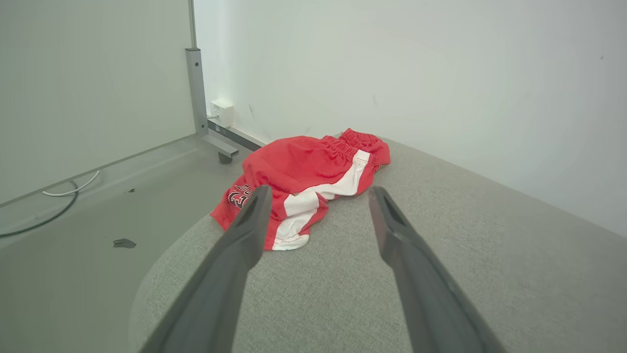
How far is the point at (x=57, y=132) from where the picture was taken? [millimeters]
Around 568 mm
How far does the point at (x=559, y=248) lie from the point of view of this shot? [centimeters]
Around 29.5 cm
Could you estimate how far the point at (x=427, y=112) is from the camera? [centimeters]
Around 61.2 cm
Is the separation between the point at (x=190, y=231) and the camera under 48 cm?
Yes
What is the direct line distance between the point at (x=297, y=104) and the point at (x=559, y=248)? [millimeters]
Around 708 mm
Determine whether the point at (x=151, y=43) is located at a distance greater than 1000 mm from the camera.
No
